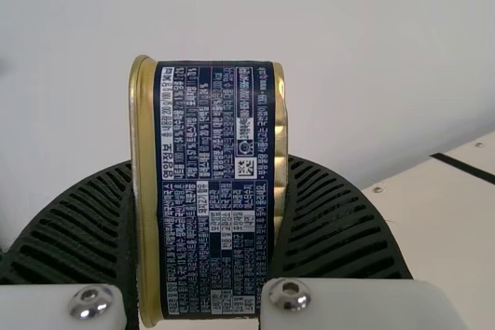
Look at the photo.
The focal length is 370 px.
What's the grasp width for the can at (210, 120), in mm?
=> Approximately 45 mm.
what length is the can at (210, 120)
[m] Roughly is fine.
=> About 0.08 m, I think.
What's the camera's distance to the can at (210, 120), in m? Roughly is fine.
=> It's 0.11 m away.
